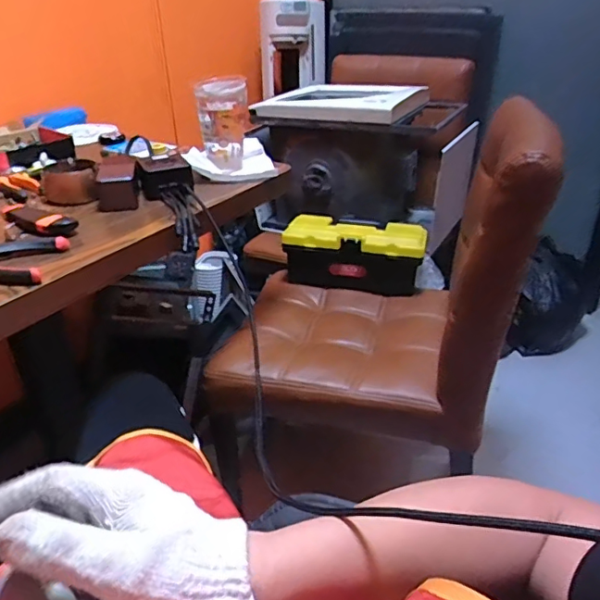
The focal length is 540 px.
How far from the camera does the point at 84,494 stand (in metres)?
0.292

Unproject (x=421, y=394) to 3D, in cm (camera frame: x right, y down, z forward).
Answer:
(19.8, 15.4, 86.9)

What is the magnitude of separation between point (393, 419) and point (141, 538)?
64.7 cm

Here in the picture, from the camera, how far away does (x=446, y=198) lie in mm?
1446

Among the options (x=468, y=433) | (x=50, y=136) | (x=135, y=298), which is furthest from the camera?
(x=135, y=298)

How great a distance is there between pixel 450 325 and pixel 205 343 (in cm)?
78.3

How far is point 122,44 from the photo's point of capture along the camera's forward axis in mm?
1474

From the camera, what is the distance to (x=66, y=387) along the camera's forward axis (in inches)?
40.57

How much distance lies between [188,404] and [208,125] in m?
0.632

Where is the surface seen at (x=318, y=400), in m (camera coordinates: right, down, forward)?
(0.032, 0.168, 0.897)

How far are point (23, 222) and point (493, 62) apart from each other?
146.3 centimetres

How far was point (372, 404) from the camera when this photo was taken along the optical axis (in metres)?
0.875

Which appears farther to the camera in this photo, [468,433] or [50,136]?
[50,136]

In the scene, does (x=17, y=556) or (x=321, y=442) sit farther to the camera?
(x=321, y=442)

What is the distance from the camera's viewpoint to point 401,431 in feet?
2.875

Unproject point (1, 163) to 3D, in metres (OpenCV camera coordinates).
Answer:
(-0.507, -0.232, 0.909)

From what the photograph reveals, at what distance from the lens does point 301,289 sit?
3.788 ft

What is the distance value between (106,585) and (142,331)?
3.226ft

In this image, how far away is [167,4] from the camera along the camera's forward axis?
177.6 centimetres

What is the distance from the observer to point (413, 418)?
860 mm

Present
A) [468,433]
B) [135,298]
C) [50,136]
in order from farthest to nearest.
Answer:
1. [135,298]
2. [50,136]
3. [468,433]

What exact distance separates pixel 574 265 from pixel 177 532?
4.800ft

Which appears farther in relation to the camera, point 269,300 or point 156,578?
point 269,300
